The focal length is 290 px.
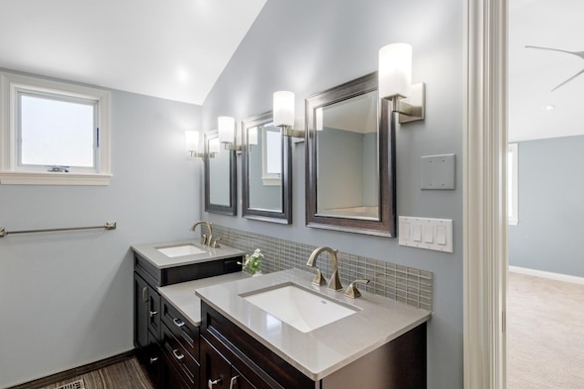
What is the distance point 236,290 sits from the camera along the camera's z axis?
4.59 feet

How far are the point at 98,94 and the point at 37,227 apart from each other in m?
1.13

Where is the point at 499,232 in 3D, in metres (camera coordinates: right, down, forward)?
(0.71, 0.13, 0.97)

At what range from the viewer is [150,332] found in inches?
84.8

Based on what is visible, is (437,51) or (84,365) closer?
(437,51)

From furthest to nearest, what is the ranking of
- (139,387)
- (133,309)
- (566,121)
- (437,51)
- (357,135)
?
(566,121) → (133,309) → (139,387) → (357,135) → (437,51)

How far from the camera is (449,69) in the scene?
1076 mm

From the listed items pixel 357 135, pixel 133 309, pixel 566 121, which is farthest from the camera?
pixel 566 121

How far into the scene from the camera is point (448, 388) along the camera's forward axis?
3.52 ft

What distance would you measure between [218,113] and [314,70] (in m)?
1.26

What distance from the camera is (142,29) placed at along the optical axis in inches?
82.2

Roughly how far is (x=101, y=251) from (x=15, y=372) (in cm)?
96

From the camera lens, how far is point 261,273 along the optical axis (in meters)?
2.04

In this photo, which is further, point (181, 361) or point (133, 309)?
point (133, 309)

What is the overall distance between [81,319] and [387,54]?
2869mm

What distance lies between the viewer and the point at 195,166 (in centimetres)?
298

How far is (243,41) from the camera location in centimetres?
231

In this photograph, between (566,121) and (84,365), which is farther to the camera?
(566,121)

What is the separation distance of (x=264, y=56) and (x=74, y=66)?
1.43m

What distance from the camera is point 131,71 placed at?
240 cm

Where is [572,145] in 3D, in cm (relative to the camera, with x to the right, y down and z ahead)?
(414, -73, 419)

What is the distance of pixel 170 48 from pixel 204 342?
6.84 ft

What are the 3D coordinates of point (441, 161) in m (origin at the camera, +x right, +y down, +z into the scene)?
(0.57, -0.12, 1.09)
